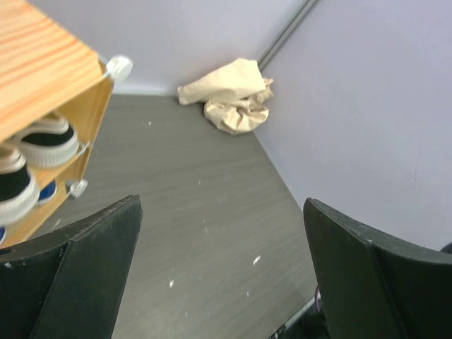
State whether the shoe at (x=19, y=190) appears left or right of the gripper.
A) right
B) left
B
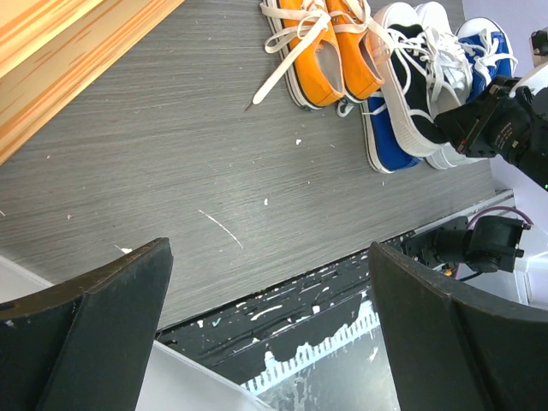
State whether the orange shoe at (x=305, y=40) appears left or right of the gripper.
A) left
B) right
B
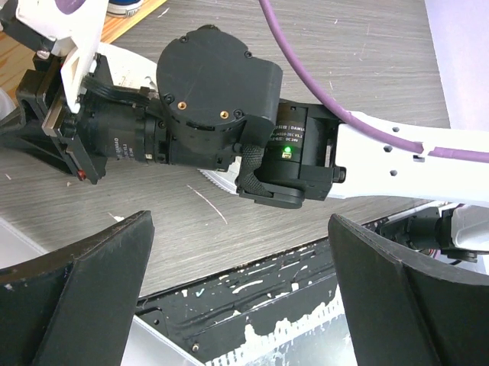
State whether the blue sneaker appears left or right of the gripper.
A) left
B) right
A
